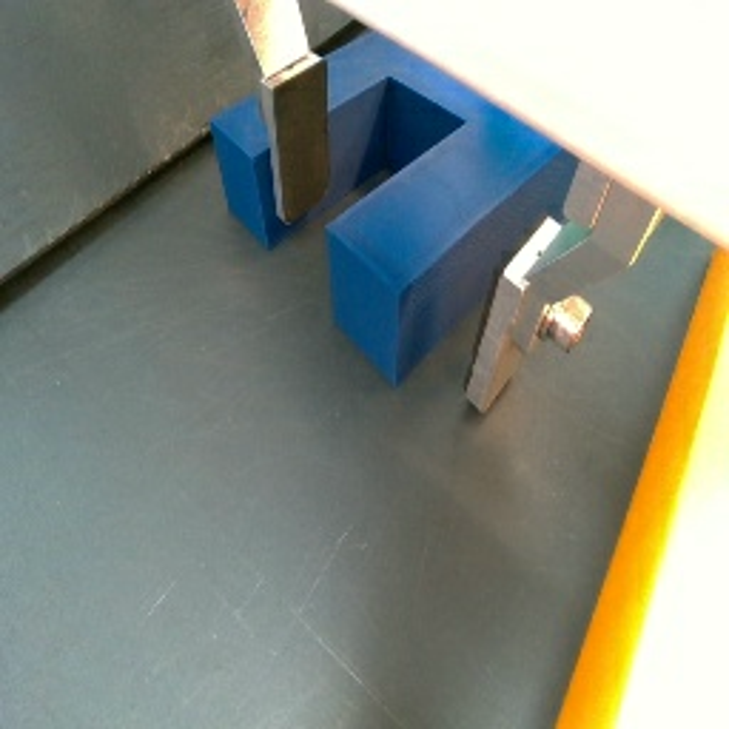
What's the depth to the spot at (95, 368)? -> Around 147 millimeters.
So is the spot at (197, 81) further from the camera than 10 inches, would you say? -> nope
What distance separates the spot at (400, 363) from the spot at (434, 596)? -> Roughly 53 millimeters.
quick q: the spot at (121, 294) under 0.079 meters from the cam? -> nope
